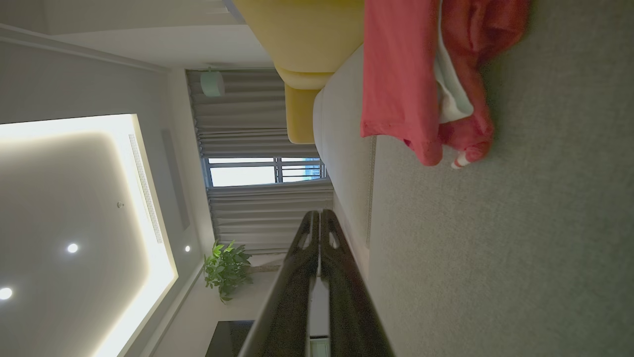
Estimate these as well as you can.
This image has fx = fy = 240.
Query: Is the camera more than 0.19 m away from the point at 556,334? Reply YES or NO.
Result: NO.
Query: I want to know how far the point at 502,106 is from the camera. Measure in m. Use a full sentence.
Result: From the viewpoint of this photo, the point at 502,106 is 0.14 m away.
Query: How much distance lies between the point at 324,76 and the point at 557,207, point to point (m)? Use a full sentence.
Result: From the point at 324,76 to the point at 557,207 it is 1.61 m.
Query: Any idea how far the point at 141,134 is from the point at 556,334 (m)? Use a full sentence.
Result: Between the point at 141,134 and the point at 556,334, the distance is 3.50 m.
